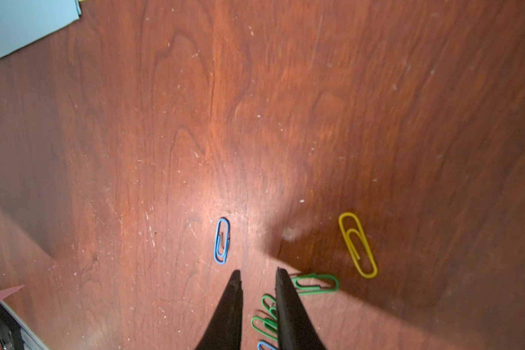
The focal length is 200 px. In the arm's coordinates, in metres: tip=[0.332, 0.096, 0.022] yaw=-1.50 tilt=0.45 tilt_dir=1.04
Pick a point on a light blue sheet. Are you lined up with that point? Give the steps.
Light blue sheet: pixel (22, 13)
Where the gripper would land: (270, 265)
Error right in the image ≈ -0.198 m
Error up in the image ≈ 0.139 m
Image right, in the arm's axes = (cos(yaw), sin(yaw)) = (cos(-1.50), sin(-1.50)) = (0.071, -0.997)
Image up, in the arm's axes = (-sin(yaw), cos(yaw)) = (0.997, 0.071)
Move = error right · image right + error up · image up = -0.198 · (0.071, -0.997) + 0.139 · (0.997, 0.071) = (0.125, 0.207) m
Target = tip + move = (0.332, 0.096) + (0.125, 0.207) = (0.457, 0.303) m
Distance to move = √(0.125² + 0.207²) = 0.242 m
Lined up (within 0.02 m)? 0.242 ≥ 0.02, so no
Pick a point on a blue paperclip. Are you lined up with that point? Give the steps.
Blue paperclip: pixel (219, 255)
Where the gripper would land: (270, 265)
Error right in the image ≈ -0.032 m
Error up in the image ≈ -0.004 m
Image right, in the arm's axes = (cos(yaw), sin(yaw)) = (cos(-1.50), sin(-1.50)) = (0.071, -0.997)
Image up, in the arm's axes = (-sin(yaw), cos(yaw)) = (0.997, 0.071)
Move = error right · image right + error up · image up = -0.032 · (0.071, -0.997) + (-0.004) · (0.997, 0.071) = (-0.006, 0.032) m
Target = tip + move = (0.332, 0.096) + (-0.006, 0.032) = (0.326, 0.128) m
Distance to move = √((-0.006)² + 0.032²) = 0.033 m
Lined up (within 0.02 m)? 0.033 ≥ 0.02, so no
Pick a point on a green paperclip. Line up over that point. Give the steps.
Green paperclip: pixel (310, 289)
Where the gripper would land: (270, 265)
Error right in the image ≈ 0.021 m
Error up in the image ≈ -0.005 m
Image right, in the arm's axes = (cos(yaw), sin(yaw)) = (cos(-1.50), sin(-1.50)) = (0.071, -0.997)
Image up, in the arm's axes = (-sin(yaw), cos(yaw)) = (0.997, 0.071)
Move = error right · image right + error up · image up = 0.021 · (0.071, -0.997) + (-0.005) · (0.997, 0.071) = (-0.003, -0.021) m
Target = tip + move = (0.332, 0.096) + (-0.003, -0.021) = (0.329, 0.075) m
Distance to move = √((-0.003)² + (-0.021)²) = 0.021 m
Lined up before moving (within 0.02 m)? 0.021 ≥ 0.02, so no
